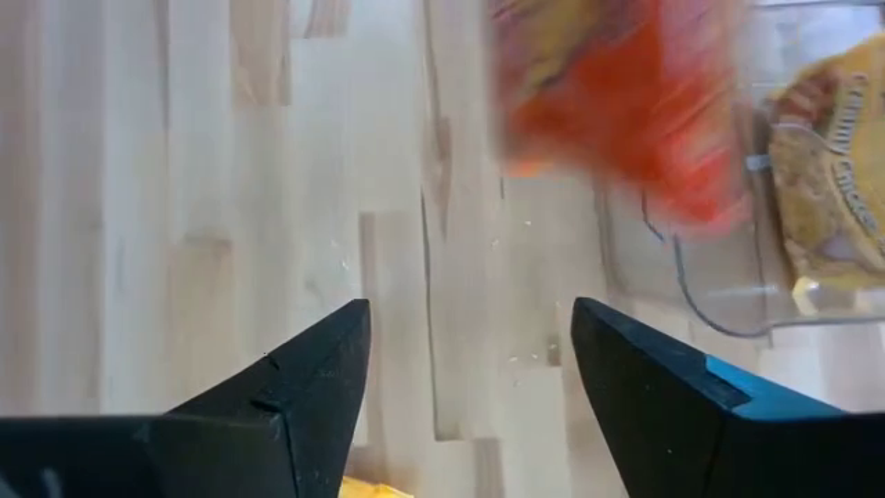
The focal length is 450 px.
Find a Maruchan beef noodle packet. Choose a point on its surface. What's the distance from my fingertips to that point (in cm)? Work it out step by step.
Where the fingertips would meet: pixel (482, 325), depth ≈ 10.9 cm
Maruchan beef noodle packet: pixel (613, 67), depth ≈ 31.9 cm
Forward = object depth − fingertip depth = 31.9 − 10.9 = 21.0 cm
Right of the fingertips ≈ 11.4 cm
Down from the fingertips ≈ -14.8 cm
Total distance = √(forward² + right² + down²) = √(21.0² + 11.4² + (-14.8)²) = 28.1 cm
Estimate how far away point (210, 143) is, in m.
0.313
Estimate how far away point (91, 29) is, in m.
0.319
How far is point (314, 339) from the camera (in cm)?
8.2
